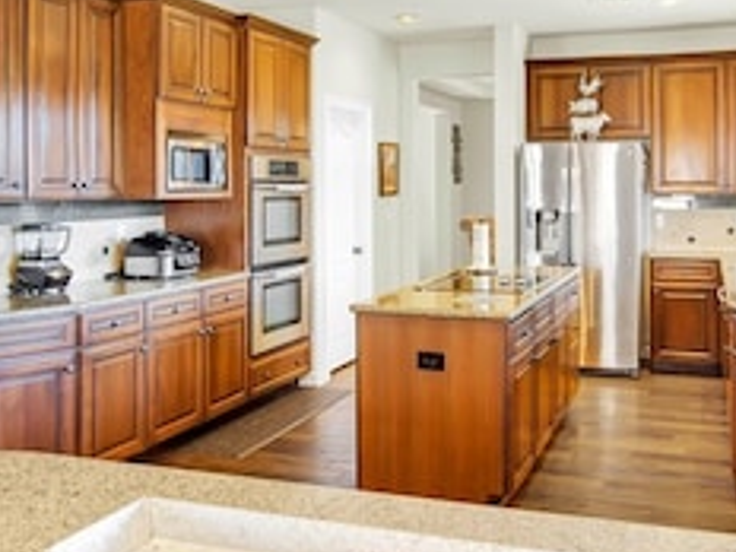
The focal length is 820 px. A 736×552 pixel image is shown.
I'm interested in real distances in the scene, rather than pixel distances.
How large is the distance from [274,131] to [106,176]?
3.96ft

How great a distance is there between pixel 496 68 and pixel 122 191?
303 cm

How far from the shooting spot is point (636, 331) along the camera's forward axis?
5944 millimetres

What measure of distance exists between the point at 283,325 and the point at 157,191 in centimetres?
135

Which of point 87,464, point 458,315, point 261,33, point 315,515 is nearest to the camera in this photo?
point 315,515

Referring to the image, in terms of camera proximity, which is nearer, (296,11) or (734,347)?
(734,347)

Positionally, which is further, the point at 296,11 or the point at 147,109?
the point at 296,11

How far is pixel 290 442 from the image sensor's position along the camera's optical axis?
468 centimetres

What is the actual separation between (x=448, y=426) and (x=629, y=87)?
12.6 feet

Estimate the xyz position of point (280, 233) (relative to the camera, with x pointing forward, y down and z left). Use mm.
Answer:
(5483, -305, 546)

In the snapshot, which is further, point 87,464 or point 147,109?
point 147,109

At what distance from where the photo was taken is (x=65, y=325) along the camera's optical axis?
3.92 meters

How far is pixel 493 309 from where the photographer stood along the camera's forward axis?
3.39 m

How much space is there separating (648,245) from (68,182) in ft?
13.7

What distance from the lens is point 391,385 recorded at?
137 inches

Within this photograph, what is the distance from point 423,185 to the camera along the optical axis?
7.78 meters

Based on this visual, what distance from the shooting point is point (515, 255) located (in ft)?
20.8

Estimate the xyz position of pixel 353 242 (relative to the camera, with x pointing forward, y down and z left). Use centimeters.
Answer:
(642, -28, 8)

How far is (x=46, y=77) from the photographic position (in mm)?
4189

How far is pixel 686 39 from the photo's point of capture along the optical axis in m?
6.12

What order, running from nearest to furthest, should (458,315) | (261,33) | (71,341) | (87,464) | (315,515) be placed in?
(315,515), (87,464), (458,315), (71,341), (261,33)

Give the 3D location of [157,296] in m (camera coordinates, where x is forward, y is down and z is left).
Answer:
(4.43, 0.09, 1.07)

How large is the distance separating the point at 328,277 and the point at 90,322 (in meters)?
2.31
